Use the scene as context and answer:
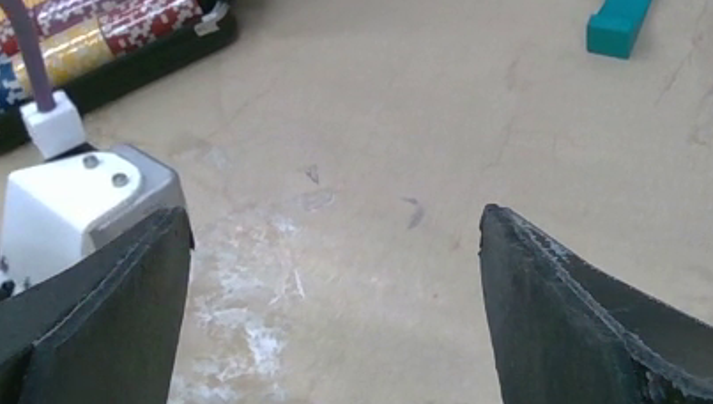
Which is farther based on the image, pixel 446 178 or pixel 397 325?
pixel 446 178

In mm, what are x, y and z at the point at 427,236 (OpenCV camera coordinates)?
(38, 18, 427)

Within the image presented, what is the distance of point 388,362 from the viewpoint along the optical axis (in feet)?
1.303

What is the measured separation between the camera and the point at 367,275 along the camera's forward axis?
424 millimetres

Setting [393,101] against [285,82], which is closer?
[393,101]

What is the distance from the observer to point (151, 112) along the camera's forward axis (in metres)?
0.527

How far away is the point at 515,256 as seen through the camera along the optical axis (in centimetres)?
12.5

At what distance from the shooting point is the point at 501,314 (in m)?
0.135

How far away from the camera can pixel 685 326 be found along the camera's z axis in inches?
3.61

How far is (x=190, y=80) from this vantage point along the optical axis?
533 millimetres

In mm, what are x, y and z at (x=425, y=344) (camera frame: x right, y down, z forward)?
(34, 71, 396)

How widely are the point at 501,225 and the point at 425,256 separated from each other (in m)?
0.287

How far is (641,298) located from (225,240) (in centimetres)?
37.5

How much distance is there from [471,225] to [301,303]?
0.102 metres

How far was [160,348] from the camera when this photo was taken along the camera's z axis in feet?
0.408

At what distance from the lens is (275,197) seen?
46.6 cm

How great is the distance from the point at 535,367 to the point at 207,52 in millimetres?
462

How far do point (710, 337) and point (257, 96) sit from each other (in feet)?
1.451

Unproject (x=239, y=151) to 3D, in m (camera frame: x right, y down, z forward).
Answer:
(-0.075, -0.033, 0.489)

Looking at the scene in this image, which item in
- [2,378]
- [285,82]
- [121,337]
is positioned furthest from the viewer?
[285,82]

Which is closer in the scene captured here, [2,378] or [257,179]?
[2,378]

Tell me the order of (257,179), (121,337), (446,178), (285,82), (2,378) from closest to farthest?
(2,378)
(121,337)
(446,178)
(257,179)
(285,82)

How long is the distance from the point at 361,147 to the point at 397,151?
0.90 inches
